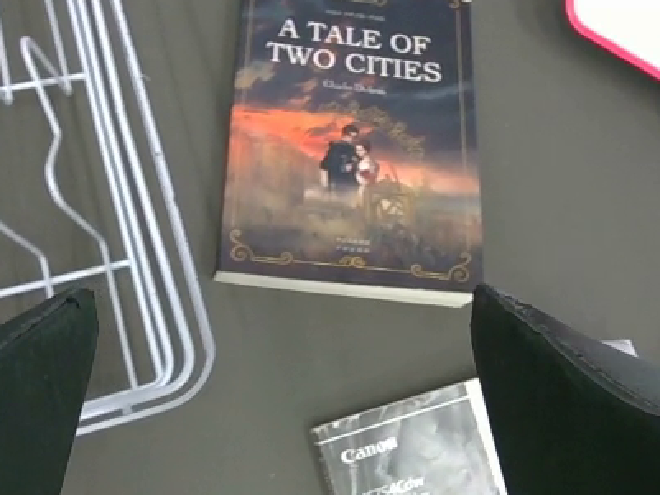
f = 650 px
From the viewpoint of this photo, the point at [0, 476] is 0.098 meters away.
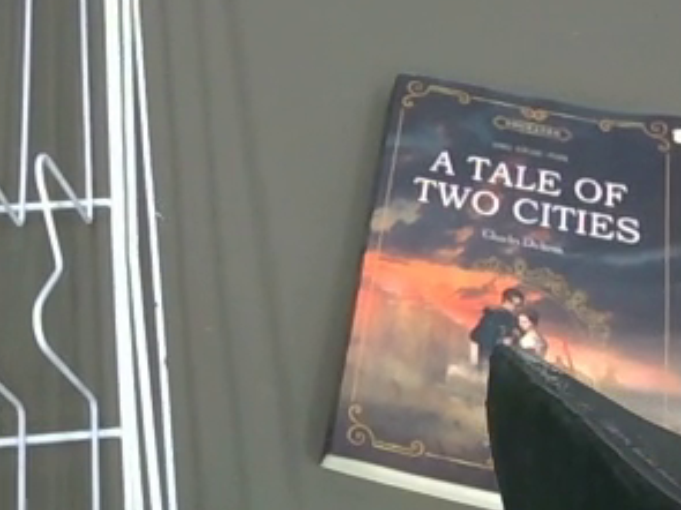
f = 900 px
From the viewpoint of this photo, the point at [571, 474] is 0.114 meters away.
